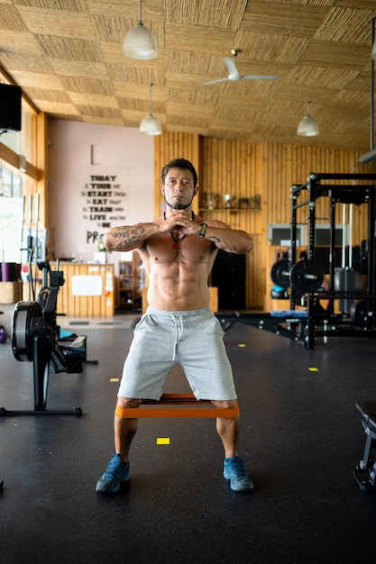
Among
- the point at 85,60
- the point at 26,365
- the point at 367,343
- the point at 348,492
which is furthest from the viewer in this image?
the point at 85,60

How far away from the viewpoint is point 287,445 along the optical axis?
2553mm

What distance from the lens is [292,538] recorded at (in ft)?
5.43

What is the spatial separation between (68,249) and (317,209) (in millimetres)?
5596

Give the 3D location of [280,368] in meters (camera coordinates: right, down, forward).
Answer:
(0.86, 0.80, 4.46)

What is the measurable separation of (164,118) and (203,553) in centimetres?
907

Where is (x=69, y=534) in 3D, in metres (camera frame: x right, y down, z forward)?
(-0.41, 0.87, 1.67)

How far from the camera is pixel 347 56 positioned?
5988mm

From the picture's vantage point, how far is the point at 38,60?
24.3 feet

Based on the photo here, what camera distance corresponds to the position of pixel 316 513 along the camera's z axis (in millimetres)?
1826

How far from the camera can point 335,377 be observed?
4117 mm

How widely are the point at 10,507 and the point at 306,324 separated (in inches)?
185

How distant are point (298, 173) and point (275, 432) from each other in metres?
8.95

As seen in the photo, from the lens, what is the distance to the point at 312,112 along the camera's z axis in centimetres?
834

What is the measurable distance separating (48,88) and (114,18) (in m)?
3.35

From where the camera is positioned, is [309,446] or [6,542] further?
[309,446]

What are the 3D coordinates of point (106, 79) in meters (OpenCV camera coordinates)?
(-1.33, -3.32, 7.91)

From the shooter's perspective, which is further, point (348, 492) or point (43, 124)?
point (43, 124)

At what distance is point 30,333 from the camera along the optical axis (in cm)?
288

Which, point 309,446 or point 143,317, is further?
point 309,446

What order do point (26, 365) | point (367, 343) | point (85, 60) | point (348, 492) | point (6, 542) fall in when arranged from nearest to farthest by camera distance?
point (6, 542) → point (348, 492) → point (26, 365) → point (367, 343) → point (85, 60)

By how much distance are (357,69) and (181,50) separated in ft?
7.67

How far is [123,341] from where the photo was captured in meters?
6.04
